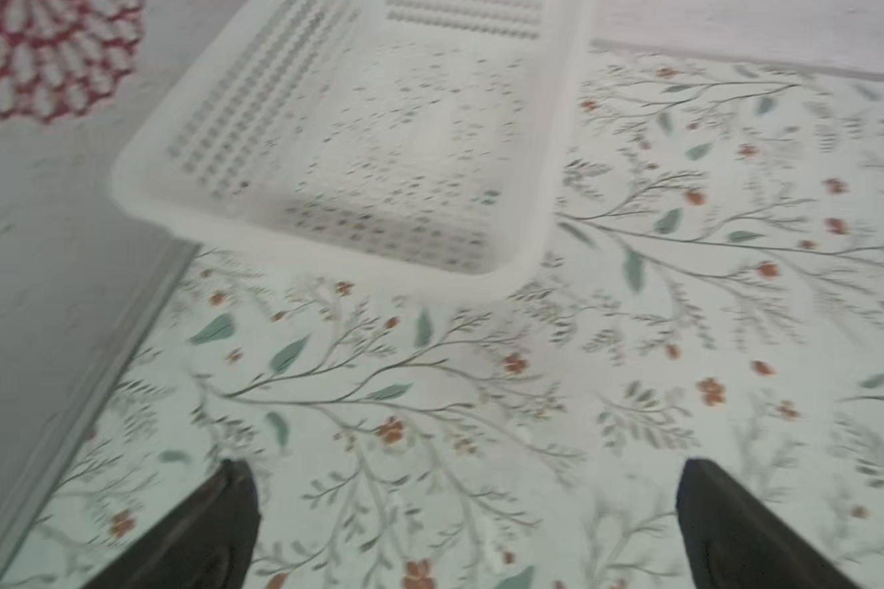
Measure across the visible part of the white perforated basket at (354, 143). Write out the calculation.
Physical size ~ 26.2 cm
Edges: (202, 54), (568, 129)
Apparent size = sqrt((568 - 202)**2 + (129 - 54)**2) = 374 px
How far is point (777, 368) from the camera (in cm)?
29.8
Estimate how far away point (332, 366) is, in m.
0.31
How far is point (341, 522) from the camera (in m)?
0.26
